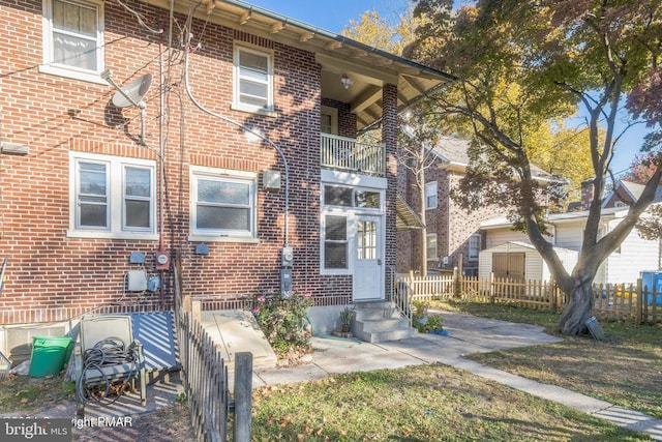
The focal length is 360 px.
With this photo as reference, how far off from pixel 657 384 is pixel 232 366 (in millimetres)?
6908

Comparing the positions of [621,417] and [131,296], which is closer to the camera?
[621,417]

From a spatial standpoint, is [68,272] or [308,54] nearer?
[68,272]

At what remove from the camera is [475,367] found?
6.46 meters

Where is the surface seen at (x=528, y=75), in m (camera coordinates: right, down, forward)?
(5.59, -4.14, 10.21)

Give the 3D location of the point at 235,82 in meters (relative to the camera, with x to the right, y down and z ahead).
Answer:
(-2.12, -3.08, 7.99)

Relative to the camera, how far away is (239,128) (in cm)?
796

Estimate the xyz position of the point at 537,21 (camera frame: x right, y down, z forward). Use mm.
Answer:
(5007, -4844, 8727)

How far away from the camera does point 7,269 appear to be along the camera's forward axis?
596 centimetres

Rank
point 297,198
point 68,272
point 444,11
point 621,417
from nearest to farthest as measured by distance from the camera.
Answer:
point 621,417 < point 68,272 < point 297,198 < point 444,11

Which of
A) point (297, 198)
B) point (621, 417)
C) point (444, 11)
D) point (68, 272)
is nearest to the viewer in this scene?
point (621, 417)

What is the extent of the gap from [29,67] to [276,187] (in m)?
4.80

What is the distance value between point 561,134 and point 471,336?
1902 cm

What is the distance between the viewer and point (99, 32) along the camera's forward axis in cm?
678

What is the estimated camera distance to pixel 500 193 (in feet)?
35.6

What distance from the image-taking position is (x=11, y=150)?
19.6ft

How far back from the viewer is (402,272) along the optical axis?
22.8 m

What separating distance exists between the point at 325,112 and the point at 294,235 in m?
4.92

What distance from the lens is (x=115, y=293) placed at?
21.9 ft

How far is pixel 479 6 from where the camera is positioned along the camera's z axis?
9.35 meters

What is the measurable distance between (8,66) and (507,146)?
11.4m

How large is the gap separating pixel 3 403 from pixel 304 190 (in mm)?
6211

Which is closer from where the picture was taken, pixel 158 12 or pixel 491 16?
pixel 158 12
